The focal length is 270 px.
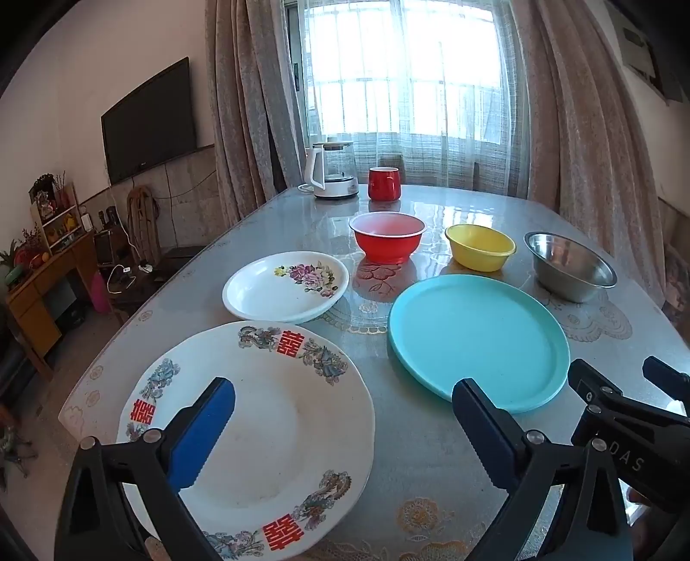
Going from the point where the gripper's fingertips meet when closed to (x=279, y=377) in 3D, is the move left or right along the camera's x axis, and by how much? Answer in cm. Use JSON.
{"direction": "left", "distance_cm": 5.1}

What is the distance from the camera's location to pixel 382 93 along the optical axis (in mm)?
901

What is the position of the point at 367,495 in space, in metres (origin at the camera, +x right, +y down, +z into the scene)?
(0.017, 0.127, 0.139)

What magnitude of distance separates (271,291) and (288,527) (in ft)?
0.899

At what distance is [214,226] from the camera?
1439 millimetres

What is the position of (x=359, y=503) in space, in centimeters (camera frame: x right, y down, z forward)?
(1.1, 13.0, 13.5)

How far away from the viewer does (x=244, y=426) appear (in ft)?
0.582

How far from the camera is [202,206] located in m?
1.369

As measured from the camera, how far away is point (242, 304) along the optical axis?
0.302 metres

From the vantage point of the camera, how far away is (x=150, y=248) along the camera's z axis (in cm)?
147.7

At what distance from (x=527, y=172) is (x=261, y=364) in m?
1.237

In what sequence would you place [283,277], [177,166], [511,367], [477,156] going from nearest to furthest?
1. [511,367]
2. [283,277]
3. [477,156]
4. [177,166]

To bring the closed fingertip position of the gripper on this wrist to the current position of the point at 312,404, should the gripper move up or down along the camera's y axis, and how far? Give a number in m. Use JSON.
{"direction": "down", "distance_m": 0.040}

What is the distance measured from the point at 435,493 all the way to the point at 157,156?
188.3 cm

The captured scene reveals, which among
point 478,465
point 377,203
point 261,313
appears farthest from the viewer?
point 377,203

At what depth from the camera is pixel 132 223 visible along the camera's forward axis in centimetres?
141.1

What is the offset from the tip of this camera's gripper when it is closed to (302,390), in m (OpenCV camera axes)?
(-0.030, 0.033, 0.062)

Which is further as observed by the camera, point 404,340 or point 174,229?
point 174,229

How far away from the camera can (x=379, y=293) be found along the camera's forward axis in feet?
1.067

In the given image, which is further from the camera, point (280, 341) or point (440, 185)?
point (440, 185)

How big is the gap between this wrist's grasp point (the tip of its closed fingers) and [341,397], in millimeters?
51

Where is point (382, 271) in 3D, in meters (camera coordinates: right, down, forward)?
(0.057, -0.043, 0.369)

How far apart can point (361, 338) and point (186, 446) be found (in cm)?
21.1

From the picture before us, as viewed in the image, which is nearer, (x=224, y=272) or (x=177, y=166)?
(x=224, y=272)

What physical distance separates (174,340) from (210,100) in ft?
4.114

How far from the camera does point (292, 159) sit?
3.373 ft

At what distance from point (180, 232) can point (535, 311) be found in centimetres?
184.3
